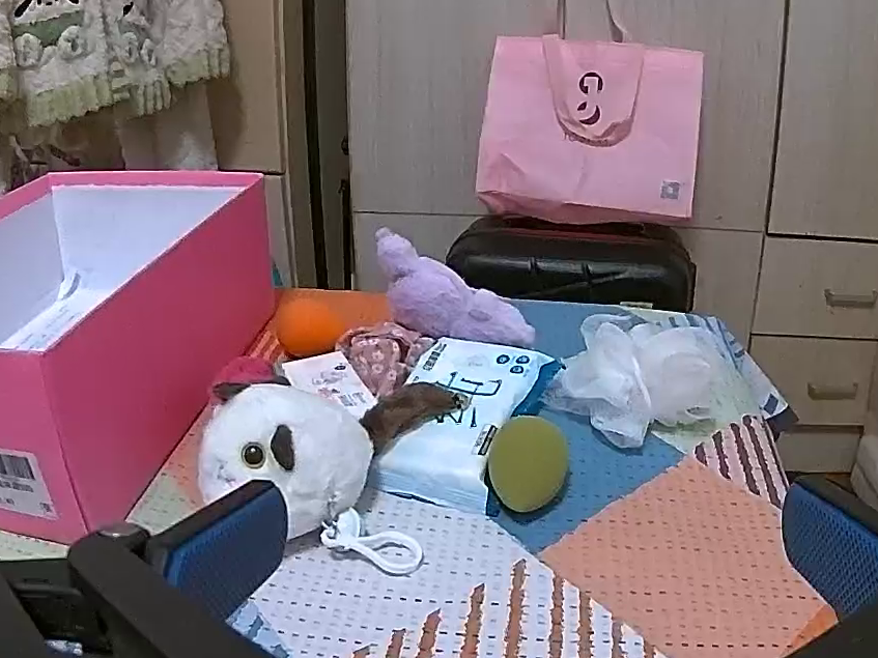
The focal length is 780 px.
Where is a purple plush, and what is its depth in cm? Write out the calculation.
Location: (431, 301)
Opposite edges: (426, 333), (461, 278)
Size in pixels = sqrt((461 - 426)**2 + (333 - 278)**2) = 65 px
True size ~ 4.1 cm
Distance from the camera = focal length * true size / size in pixels = 780 * 4.1 / 65 = 49.2 cm
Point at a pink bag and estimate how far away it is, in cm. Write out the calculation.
Location: (587, 127)
Opposite edges: (491, 74), (702, 94)
Size in pixels = sqrt((702 - 491)**2 + (94 - 74)**2) = 212 px
True size ~ 30.8 cm
Distance from the camera = focal length * true size / size in pixels = 780 * 30.8 / 212 = 113.3 cm
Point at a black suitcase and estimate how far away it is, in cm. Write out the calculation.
Location: (518, 259)
Opposite edges: (448, 251), (694, 270)
Size in pixels = sqrt((694 - 448)**2 + (270 - 251)**2) = 247 px
True size ~ 35.0 cm
Distance from the camera = focal length * true size / size in pixels = 780 * 35.0 / 247 = 110.5 cm
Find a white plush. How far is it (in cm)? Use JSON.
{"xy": [322, 483], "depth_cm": 32.9}
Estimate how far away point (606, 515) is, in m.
0.374
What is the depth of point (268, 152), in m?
1.373
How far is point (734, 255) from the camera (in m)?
1.264
